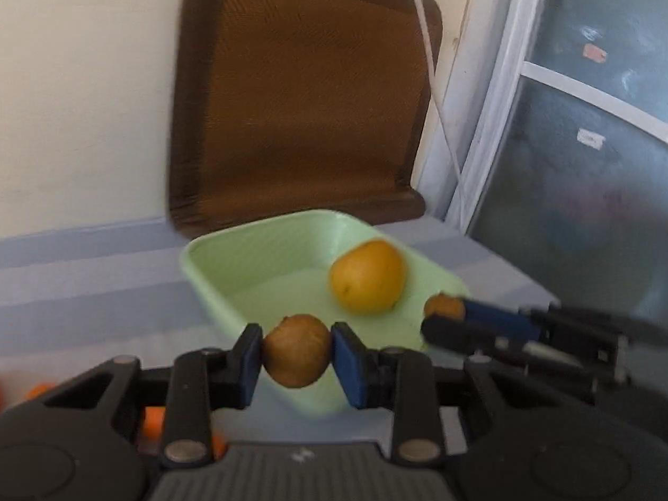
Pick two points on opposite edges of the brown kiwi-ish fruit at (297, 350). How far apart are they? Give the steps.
Real size ≈ 2.7 cm
Edges: (297, 314), (297, 388)
Size in pixels = 388 - 314 = 74 px
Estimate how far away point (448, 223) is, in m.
0.638
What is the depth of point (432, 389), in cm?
8.0
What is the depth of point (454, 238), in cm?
50.3
